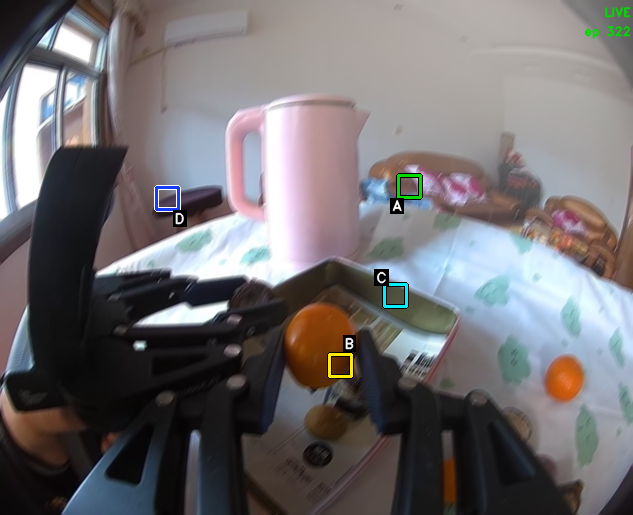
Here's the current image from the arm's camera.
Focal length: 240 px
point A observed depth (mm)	2192
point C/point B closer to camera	point B
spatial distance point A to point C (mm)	2305
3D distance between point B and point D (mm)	2258
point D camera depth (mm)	1768
